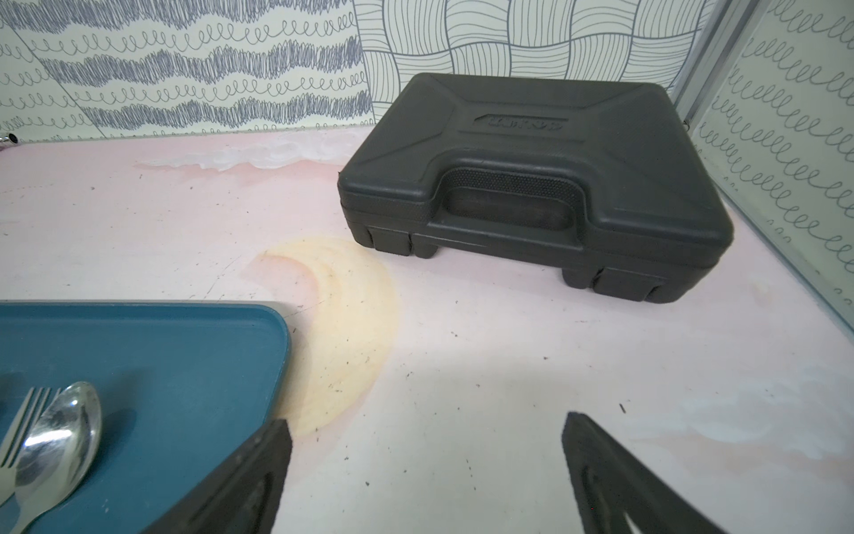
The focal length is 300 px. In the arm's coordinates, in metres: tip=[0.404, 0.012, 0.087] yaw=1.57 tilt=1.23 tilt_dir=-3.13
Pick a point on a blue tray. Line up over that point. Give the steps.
Blue tray: at (182, 366)
Where the gripper would land: (432, 481)
Gap right in the picture ~ -0.158 m
Gap up in the picture ~ 0.057 m
Picture right, in the arm's axes = (cos(yaw), sin(yaw)) = (cos(1.57), sin(1.57)) = (0.001, 1.000)
Picture up, in the arm's axes = (-sin(yaw), cos(yaw)) = (-1.000, 0.001)
Move = gap right * picture right + gap up * picture up = -0.158 * (0.001, 1.000) + 0.057 * (-1.000, 0.001) = (-0.057, -0.158) m
Goal = tip + move = (0.404, 0.012) + (-0.057, -0.158) = (0.347, -0.146) m
Length of the move = sqrt((-0.057)**2 + (-0.158)**2) = 0.168 m
Lined up to begin with (within 0.02 m)? 0.168 >= 0.02, so no
